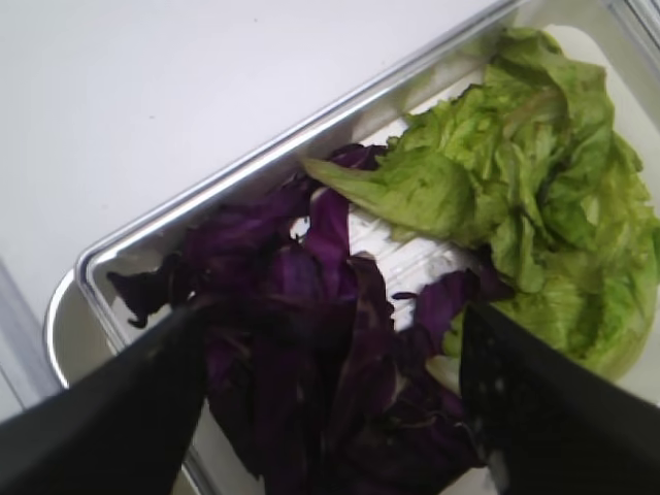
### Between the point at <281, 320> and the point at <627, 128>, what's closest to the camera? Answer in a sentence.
The point at <281, 320> is nearer the lens.

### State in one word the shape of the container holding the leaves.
Rectangular

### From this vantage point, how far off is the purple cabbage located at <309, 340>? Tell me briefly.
About 159 mm.

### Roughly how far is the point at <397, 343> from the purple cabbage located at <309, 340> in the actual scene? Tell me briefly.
About 41 mm.

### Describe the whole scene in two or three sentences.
A clear-rimmed container on a pale surface holds dark purple leaves on one side and green lettuce leaves on the other. Two blurry dark gripper fingers reach in from the bottom of the view.

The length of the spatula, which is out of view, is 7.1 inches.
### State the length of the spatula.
7.1 inches

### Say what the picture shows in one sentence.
The picture shows purple cabbage and green lettuce in a container, with dark gripper fingers in the foreground.

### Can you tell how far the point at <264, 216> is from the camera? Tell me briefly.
Looks like 168 mm.

